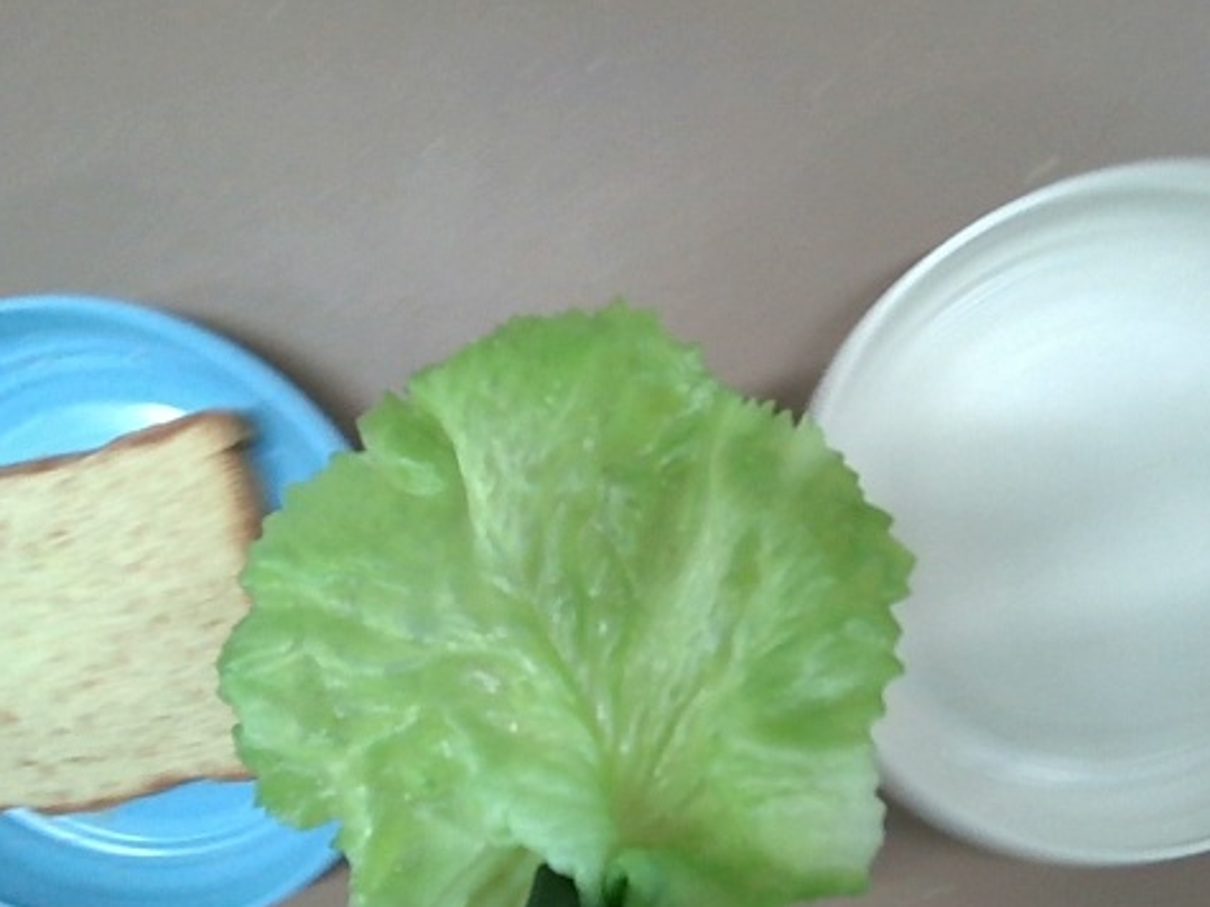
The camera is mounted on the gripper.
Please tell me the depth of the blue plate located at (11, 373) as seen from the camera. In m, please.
Its depth is about 0.296 m.
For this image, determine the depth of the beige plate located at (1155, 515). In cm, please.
I'd say 30.4 cm.
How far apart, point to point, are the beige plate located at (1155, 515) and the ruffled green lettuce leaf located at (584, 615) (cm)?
I get 22.5 cm.
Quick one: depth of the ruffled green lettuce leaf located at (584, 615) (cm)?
It's roughly 14.9 cm from the lens.
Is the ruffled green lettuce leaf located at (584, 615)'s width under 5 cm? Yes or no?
no
